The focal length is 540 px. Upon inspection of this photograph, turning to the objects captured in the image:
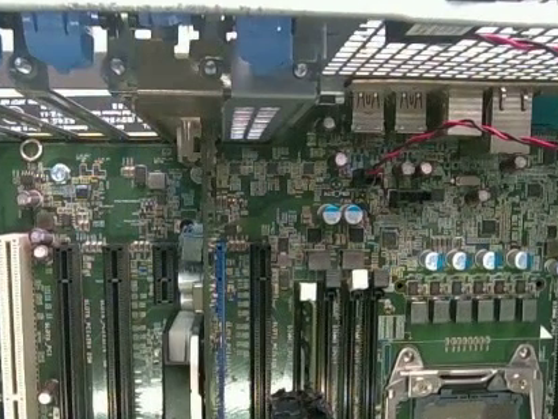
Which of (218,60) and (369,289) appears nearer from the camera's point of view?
(218,60)

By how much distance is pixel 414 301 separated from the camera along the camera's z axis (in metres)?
0.236

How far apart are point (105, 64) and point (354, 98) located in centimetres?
12.0

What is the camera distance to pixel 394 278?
239mm

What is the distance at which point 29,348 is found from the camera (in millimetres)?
216

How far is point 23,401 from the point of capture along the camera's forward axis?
21.0 cm

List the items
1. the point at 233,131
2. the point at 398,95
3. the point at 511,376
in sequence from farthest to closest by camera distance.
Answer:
the point at 511,376 → the point at 398,95 → the point at 233,131

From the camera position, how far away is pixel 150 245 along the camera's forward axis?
0.228 metres

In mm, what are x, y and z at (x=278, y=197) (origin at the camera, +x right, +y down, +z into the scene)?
(0, -5, 233)

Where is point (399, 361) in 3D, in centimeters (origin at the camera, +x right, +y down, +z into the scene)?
(5.5, 6.9, 24.0)

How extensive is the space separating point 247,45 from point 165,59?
0.067 ft

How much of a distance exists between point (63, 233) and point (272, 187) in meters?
0.091

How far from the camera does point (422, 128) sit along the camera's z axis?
22.2 centimetres

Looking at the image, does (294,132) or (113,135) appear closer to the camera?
(113,135)

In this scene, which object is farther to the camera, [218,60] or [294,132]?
[294,132]

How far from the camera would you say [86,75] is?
0.120m

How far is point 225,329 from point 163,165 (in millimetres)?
76

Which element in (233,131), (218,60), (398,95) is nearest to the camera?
(218,60)

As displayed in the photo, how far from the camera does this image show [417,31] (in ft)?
0.332

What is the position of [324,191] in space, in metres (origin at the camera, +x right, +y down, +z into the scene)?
(0.020, -0.008, 0.235)

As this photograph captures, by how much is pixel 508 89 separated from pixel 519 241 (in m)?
0.073

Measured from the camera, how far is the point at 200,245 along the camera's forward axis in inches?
6.64

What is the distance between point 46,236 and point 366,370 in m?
0.148
